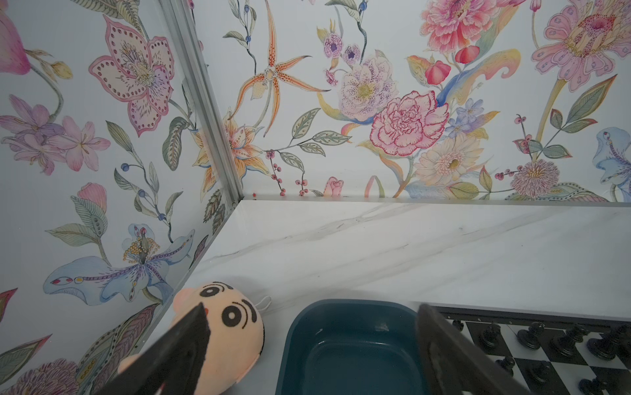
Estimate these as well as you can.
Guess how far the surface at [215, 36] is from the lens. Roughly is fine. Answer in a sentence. The estimated depth of the surface at [215, 36] from the camera is 447 mm.
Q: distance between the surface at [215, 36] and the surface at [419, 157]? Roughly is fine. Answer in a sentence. Going straight from the surface at [215, 36] to the surface at [419, 157] covers 500 mm.
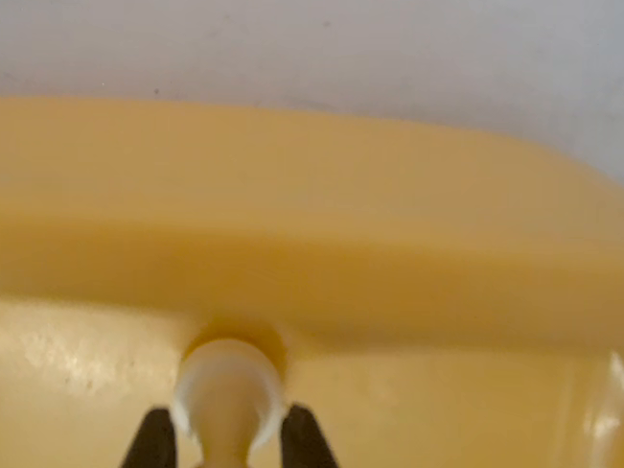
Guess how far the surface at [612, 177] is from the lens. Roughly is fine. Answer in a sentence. The estimated depth of the surface at [612, 177] from the camera is 109 mm.
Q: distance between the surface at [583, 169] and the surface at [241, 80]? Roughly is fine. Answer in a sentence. Going straight from the surface at [583, 169] to the surface at [241, 80] covers 55 mm.
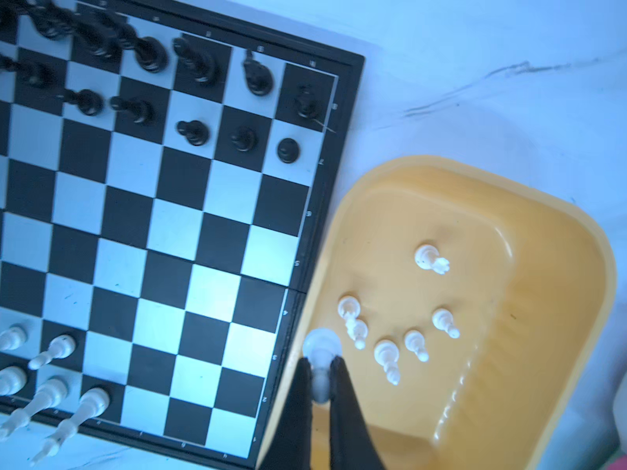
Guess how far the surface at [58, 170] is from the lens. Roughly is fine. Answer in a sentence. The estimated depth of the surface at [58, 170] from the camera is 190 mm.
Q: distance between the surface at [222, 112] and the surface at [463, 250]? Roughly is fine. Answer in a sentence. Going straight from the surface at [222, 112] to the surface at [463, 250] covers 203 mm.
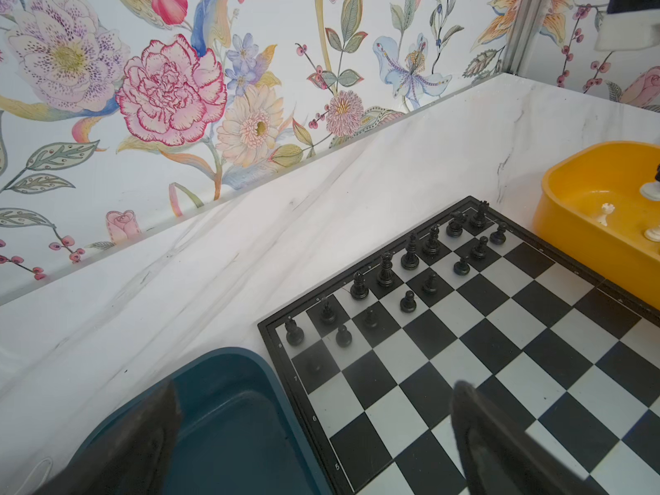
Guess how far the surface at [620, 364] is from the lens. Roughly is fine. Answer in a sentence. The estimated depth of the surface at [620, 364] from the camera is 244 mm.
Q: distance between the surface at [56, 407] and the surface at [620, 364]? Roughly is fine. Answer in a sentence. Going straight from the surface at [56, 407] to the surface at [620, 364] covers 532 mm.
